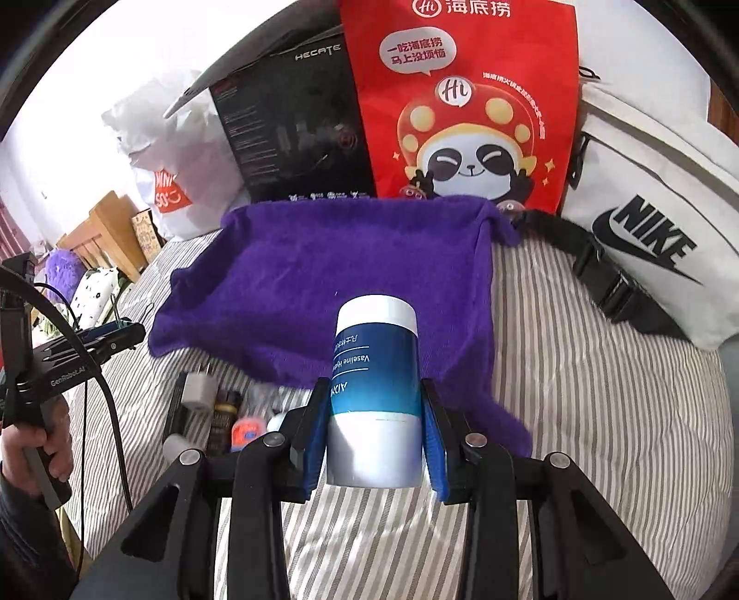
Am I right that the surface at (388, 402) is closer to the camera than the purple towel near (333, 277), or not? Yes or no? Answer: Yes
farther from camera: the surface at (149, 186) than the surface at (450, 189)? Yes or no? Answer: Yes
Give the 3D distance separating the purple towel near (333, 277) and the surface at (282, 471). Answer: 9.2 inches
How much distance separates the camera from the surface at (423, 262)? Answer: 10.8 inches
